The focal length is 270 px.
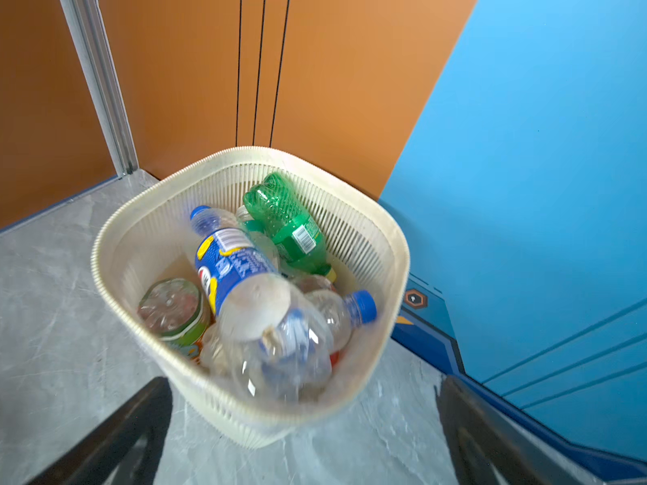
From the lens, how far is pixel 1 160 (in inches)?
18.05

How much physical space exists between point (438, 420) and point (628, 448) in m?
0.281

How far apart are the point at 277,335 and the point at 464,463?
100mm

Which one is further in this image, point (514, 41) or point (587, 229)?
point (587, 229)

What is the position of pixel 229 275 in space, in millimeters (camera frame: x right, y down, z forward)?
(-69, 22, 192)

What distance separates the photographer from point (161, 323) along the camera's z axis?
10.15 inches

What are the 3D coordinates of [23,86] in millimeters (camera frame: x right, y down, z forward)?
(-538, -263, 443)

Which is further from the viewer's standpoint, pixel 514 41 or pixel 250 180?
pixel 250 180

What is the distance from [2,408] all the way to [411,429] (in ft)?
1.947

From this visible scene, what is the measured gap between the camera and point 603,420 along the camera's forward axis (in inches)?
18.44

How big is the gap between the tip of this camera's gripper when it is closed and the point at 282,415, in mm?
87

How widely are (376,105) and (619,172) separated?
0.828 feet

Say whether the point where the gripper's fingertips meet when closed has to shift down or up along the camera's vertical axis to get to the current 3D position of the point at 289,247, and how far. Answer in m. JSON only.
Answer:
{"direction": "up", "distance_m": 0.043}

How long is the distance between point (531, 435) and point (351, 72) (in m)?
0.653

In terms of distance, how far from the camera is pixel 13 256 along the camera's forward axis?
45.6 centimetres

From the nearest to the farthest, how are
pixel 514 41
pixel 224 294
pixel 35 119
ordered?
pixel 224 294 < pixel 514 41 < pixel 35 119

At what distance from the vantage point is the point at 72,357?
15.46 inches

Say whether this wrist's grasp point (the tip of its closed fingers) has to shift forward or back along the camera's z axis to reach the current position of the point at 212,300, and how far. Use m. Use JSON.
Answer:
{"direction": "forward", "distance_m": 0.099}

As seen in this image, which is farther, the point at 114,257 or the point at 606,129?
the point at 606,129

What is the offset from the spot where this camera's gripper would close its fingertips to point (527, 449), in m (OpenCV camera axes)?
(0.054, -0.004, -0.028)

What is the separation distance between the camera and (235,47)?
0.390 meters

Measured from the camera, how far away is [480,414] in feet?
0.256

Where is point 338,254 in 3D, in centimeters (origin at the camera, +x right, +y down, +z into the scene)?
(1.9, 1.6, 38.5)

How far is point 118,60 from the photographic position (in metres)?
0.512

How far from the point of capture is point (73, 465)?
0.188 ft

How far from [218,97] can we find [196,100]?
6.0cm

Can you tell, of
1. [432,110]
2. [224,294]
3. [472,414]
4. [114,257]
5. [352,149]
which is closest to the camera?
[472,414]
